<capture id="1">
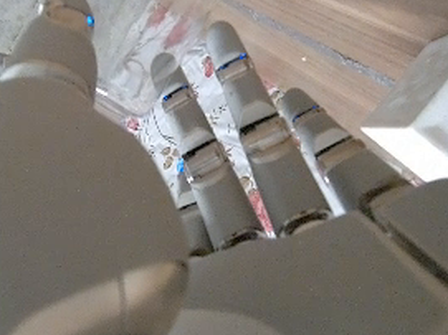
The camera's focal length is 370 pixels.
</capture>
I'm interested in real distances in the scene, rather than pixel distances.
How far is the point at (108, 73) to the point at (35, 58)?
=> roughly 49 mm
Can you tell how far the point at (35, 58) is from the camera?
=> Estimated at 81 mm.
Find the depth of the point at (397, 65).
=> About 255 mm from the camera.
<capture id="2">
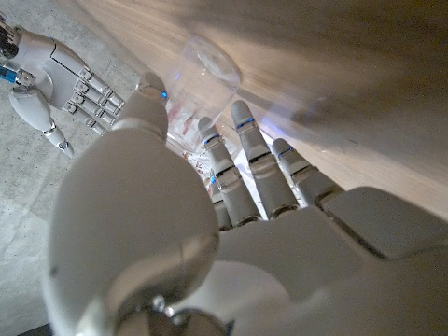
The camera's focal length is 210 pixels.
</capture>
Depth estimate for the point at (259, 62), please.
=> 122 mm from the camera.
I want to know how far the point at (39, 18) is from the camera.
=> Depth: 561 mm.
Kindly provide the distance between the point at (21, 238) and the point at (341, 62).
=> Approximately 1246 mm.
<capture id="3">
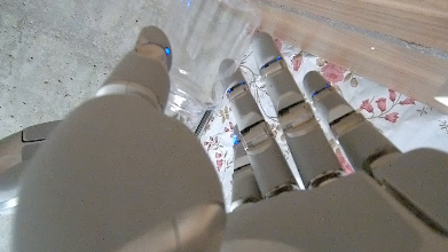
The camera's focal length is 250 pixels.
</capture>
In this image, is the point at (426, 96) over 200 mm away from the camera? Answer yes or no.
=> Yes.
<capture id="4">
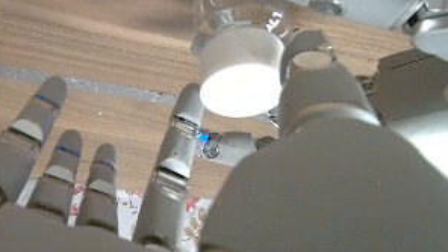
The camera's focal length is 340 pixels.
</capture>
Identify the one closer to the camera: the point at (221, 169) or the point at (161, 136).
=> That's the point at (161, 136).
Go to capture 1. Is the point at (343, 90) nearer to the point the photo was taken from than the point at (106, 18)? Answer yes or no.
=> No.
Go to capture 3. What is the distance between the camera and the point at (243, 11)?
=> 140 mm, roughly.
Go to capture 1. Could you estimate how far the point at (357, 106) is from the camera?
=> Its depth is about 401 mm.
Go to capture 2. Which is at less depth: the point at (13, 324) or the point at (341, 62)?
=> The point at (341, 62) is in front.
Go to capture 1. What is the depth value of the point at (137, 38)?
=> Around 130 mm.
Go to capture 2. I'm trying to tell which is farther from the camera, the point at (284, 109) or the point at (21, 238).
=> The point at (21, 238) is further away.
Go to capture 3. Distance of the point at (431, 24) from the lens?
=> Roughly 202 mm.
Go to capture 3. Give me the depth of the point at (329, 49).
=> 479 mm.
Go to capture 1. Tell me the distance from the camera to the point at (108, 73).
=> Approximately 130 mm.
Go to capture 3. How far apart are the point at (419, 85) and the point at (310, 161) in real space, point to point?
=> Close to 366 mm.
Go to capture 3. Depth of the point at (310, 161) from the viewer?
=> Depth: 104 mm.
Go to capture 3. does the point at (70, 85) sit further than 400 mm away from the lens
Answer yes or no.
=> Yes.
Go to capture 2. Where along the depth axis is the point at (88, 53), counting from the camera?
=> About 692 mm from the camera.
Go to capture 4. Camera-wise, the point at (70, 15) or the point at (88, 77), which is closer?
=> The point at (70, 15) is in front.
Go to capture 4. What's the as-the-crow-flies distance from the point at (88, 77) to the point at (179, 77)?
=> Approximately 95 mm.
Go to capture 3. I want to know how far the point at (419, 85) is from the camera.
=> About 364 mm from the camera.
